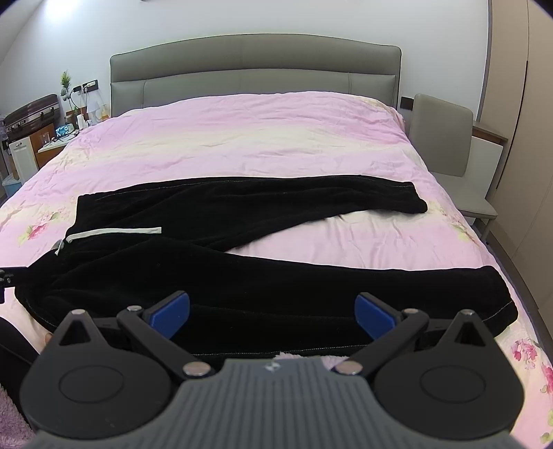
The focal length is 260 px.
How far away does the grey chair at pixel (446, 145) sit from the point where this was shot? Round it. Answer: Close to 1.1 metres.
I'd like the distance from the camera to pixel (255, 29). Round it. Answer: I'd estimate 1.2 metres.
What's the additional depth of pixel (473, 110) compared with pixel (133, 139)? Round it. Answer: Pixel (473, 110) is farther by 0.4 metres.
Can you measure the grey chair at pixel (446, 145) to the grey headboard at pixel (256, 66)? Round it. Answer: Best guess: 1.2 metres.
What's the range from the camera to pixel (419, 67)? Round it. Answer: About 1.3 metres.
closer one? pixel (288, 322) / the grey headboard at pixel (256, 66) Answer: Pretty sure it's pixel (288, 322).
depth of pixel (392, 77)
Round it. Answer: It's 1.2 metres away.
